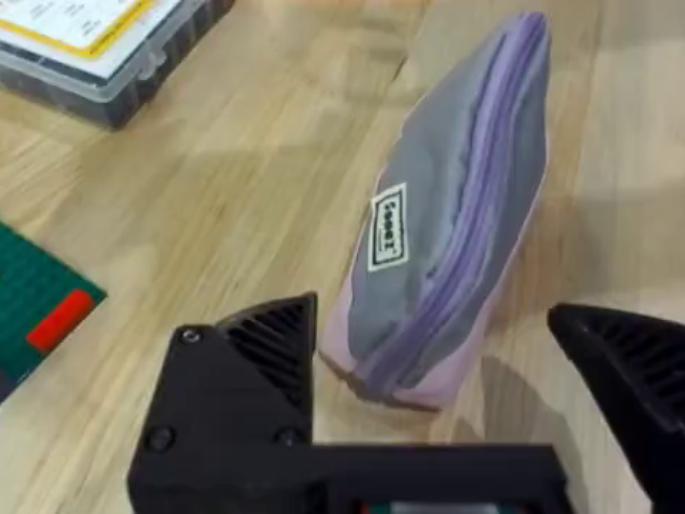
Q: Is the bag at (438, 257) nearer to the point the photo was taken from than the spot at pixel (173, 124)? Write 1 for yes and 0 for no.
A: 1
